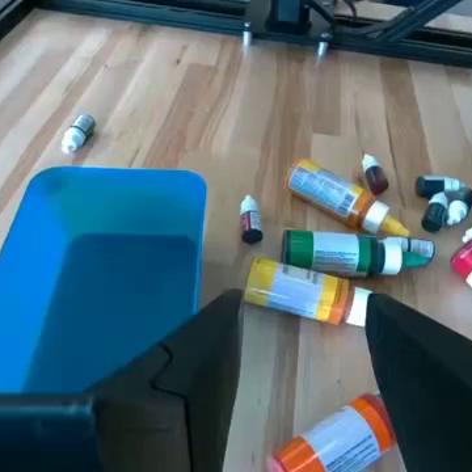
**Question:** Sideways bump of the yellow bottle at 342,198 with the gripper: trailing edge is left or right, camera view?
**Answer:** left

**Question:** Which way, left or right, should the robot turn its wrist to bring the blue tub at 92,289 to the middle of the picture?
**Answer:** left

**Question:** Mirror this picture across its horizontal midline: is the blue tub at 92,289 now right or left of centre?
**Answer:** left

